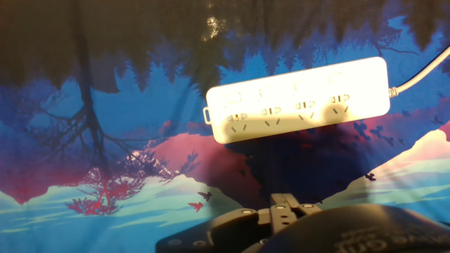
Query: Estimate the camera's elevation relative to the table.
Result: 41.5 centimeters
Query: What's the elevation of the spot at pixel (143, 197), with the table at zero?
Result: 0.0 centimeters
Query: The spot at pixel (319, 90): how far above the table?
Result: 2.7 centimeters
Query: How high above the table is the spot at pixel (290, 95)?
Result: 2.7 centimeters
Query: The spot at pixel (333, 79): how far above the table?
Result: 2.7 centimeters
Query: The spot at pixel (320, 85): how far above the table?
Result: 2.7 centimeters
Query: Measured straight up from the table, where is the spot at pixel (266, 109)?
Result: 2.7 centimeters
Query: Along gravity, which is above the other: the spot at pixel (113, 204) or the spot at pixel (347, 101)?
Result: the spot at pixel (347, 101)
